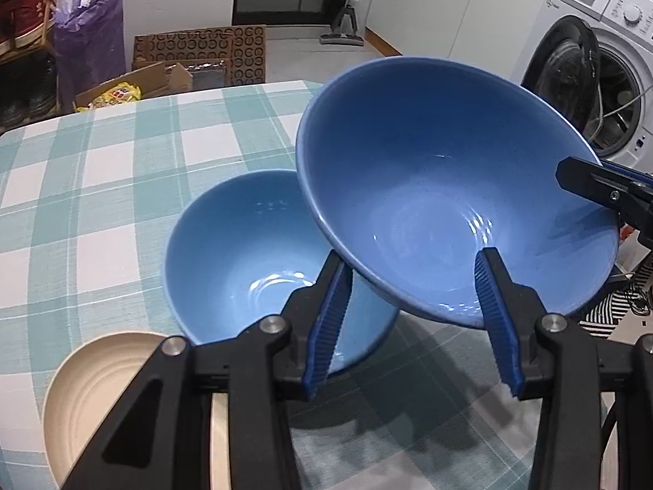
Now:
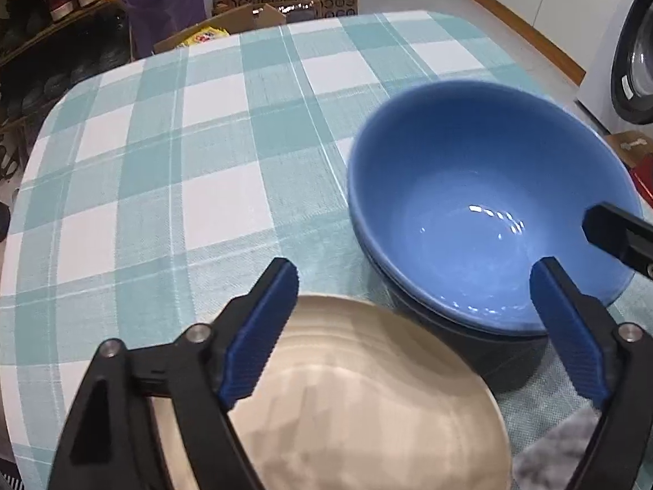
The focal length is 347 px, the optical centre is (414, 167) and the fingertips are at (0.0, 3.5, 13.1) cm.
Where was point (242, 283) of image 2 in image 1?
[115, 324]
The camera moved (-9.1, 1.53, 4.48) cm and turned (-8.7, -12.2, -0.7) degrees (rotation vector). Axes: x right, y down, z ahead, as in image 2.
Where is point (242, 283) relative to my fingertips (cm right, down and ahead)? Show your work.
In image 1: (115, 324)
Lens distortion: too large to triangulate
Depth ~ 21.6 cm
Right of the camera ~ -12.3 cm
Down from the camera ~ 8.3 cm
Offset = (right, down, depth) - fingertips = (-12.3, 8.3, 21.6) - (0.0, 3.5, 13.1) = (-12.3, 4.8, 8.5) cm
Between the fingers? no
